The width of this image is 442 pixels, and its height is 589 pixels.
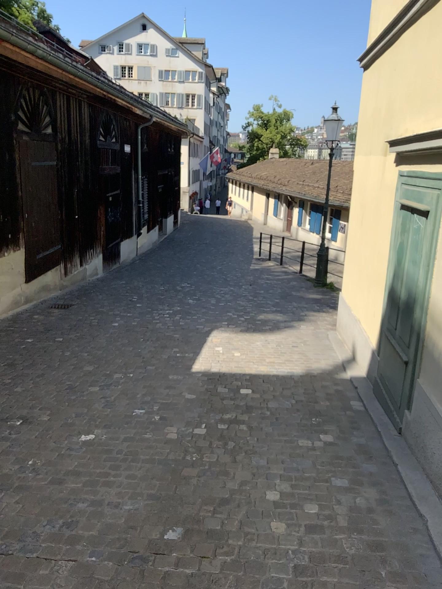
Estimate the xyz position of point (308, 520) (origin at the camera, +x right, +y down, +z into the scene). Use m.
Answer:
(0.45, 1.18, 2.55)

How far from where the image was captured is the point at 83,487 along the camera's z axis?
2844mm

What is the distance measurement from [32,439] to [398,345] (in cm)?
277

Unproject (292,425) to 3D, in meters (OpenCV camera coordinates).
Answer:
(0.54, 1.02, 3.78)

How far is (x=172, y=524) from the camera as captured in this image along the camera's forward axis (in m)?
2.50

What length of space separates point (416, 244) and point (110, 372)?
10.2 ft

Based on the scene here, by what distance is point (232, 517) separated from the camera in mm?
2566

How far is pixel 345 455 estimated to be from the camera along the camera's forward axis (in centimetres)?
327

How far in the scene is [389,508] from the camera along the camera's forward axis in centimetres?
267

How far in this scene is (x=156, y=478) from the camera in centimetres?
295

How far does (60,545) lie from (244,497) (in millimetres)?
991

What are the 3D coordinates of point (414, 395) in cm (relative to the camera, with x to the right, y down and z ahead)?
(127, 68, 324)

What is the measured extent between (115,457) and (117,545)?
91 centimetres

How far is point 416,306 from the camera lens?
334cm

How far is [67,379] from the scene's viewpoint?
4.74 meters

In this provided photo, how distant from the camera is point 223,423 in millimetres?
3812

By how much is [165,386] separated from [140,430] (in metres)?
0.99
